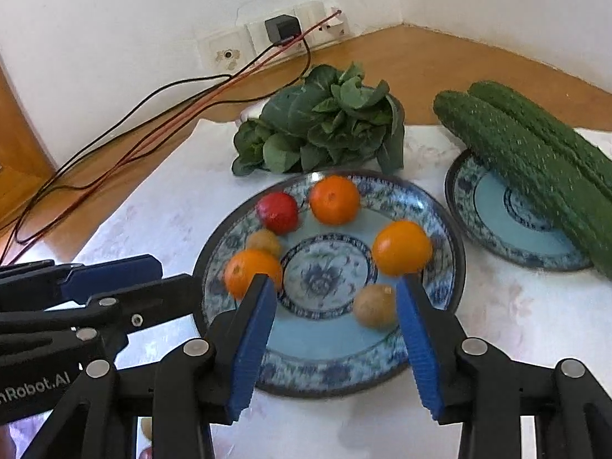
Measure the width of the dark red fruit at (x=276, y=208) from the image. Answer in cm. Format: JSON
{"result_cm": 2.8}

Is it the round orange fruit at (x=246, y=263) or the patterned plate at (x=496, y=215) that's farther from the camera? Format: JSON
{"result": "patterned plate"}

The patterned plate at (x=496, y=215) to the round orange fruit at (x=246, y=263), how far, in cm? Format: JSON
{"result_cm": 17.2}

